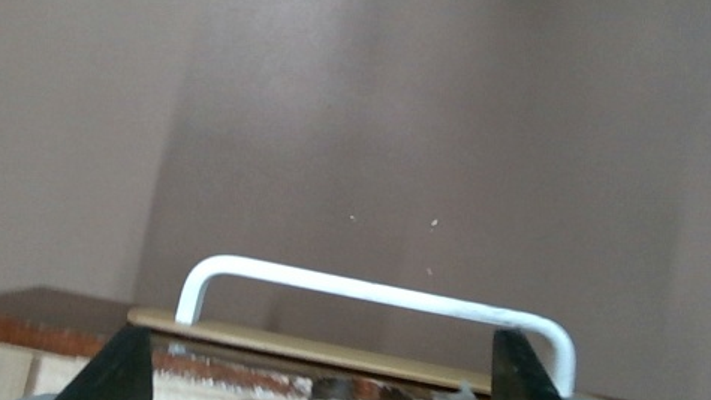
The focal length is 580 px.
| the white handle at <565, 358> distance to camera | 28.2 centimeters |
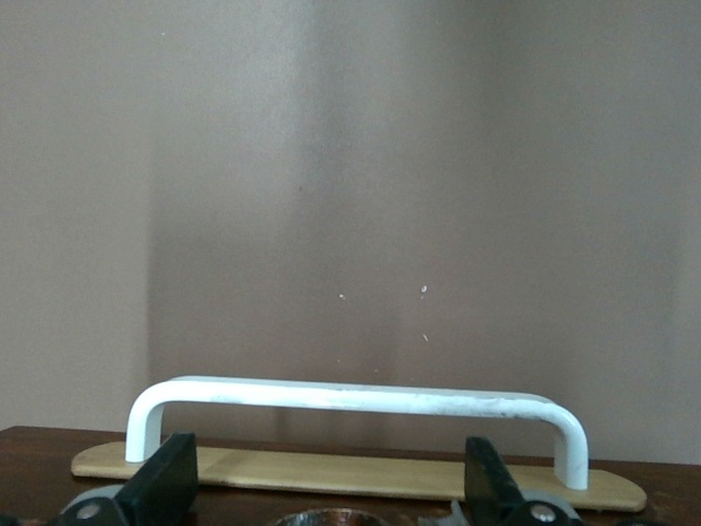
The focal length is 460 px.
| the white handle at <192, 388> distance to camera | 17.6 centimeters |
